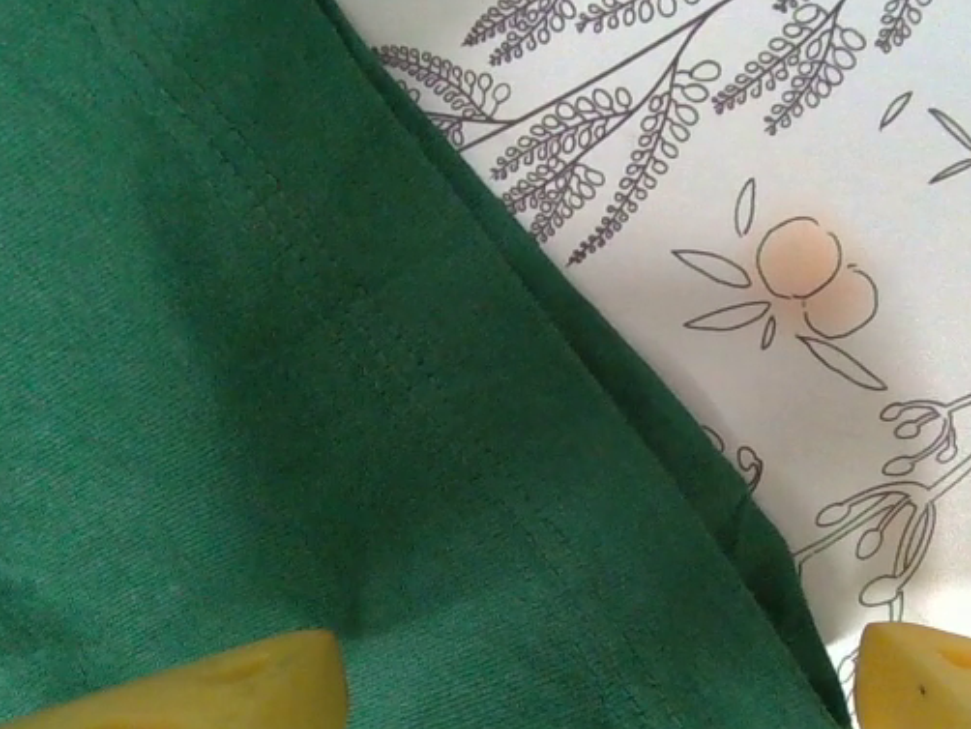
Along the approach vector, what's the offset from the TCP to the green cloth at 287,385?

1.5 cm in the pointing direction.

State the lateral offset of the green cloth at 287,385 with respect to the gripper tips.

Estimate: 3.9 cm left.

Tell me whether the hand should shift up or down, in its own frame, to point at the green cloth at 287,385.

It's up in the gripper's frame.

